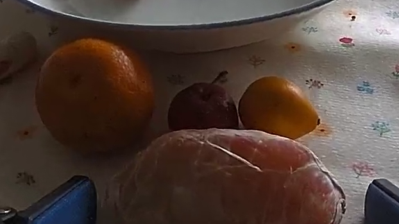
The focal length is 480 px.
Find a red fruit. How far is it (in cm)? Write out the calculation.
Pixel: (202, 106)
Edge pixels: (169, 106), (235, 104)
Apparent span = √((235 - 169)² + (106 - 104)²) = 66 px
Real span ≈ 2.4 cm
Distance = focal length · real span / apparent span = 480 · 2.4 / 66 = 17.5 cm
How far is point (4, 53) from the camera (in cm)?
19.4
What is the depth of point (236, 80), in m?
0.204
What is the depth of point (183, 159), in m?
0.144
